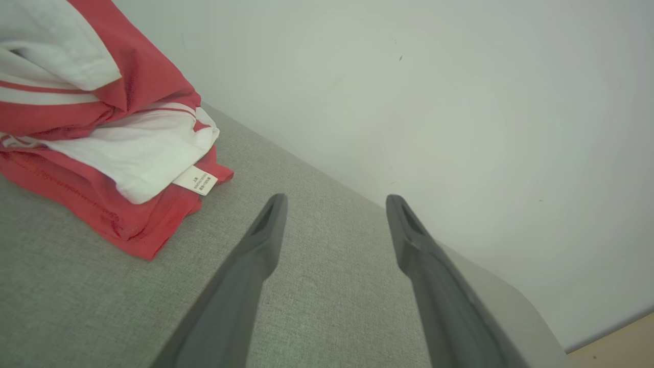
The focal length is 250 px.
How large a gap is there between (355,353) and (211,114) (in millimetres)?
396

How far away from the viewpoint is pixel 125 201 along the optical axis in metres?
0.182

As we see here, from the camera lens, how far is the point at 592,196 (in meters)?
0.681

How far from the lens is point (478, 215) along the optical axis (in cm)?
72.0

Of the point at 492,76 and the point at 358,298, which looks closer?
the point at 358,298

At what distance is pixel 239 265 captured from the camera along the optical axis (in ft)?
0.245

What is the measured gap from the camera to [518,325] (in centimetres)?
46.7

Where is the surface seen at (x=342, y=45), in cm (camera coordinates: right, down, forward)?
(3.0, -31.3, 51.3)

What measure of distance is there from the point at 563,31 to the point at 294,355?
765mm

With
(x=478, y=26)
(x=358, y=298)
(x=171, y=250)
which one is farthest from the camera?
(x=478, y=26)

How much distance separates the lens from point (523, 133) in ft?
1.965

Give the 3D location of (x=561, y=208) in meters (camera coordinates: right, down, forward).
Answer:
(0.687, 0.041, 0.704)

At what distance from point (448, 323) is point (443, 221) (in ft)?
2.431

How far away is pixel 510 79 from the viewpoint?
0.540 m

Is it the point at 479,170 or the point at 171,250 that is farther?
the point at 479,170

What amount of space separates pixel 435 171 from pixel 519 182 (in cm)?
24.5

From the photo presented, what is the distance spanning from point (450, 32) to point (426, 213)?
1.475 ft

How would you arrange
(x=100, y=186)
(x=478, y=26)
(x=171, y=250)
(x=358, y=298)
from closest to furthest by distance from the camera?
(x=100, y=186), (x=171, y=250), (x=358, y=298), (x=478, y=26)

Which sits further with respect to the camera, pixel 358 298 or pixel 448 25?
pixel 448 25

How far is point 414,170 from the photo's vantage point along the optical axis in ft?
2.141

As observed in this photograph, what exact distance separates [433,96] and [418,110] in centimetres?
4.2

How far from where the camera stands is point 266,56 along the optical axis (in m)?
0.524

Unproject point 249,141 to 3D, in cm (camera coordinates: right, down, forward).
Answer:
(-12.5, -8.4, 39.2)
